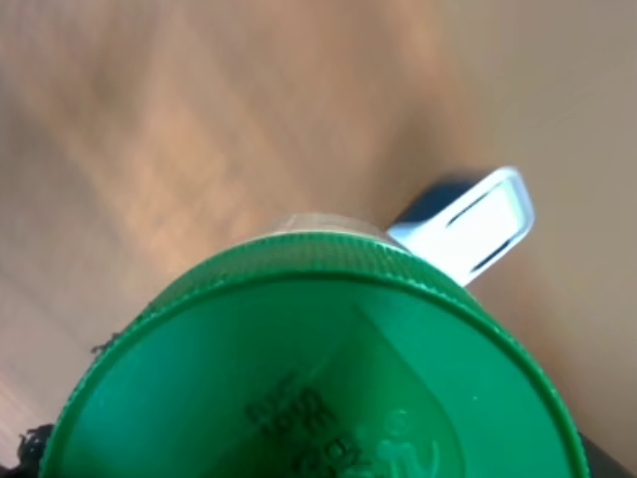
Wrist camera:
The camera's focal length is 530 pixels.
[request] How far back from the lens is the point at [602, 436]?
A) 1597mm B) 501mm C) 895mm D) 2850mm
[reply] C
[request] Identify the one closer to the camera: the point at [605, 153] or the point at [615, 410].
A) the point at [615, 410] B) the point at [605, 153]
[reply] B
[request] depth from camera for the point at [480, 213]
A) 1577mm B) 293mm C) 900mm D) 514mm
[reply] D
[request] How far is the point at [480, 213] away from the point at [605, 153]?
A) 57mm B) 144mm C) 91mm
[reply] B
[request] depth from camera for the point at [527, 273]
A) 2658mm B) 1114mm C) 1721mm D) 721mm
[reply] D
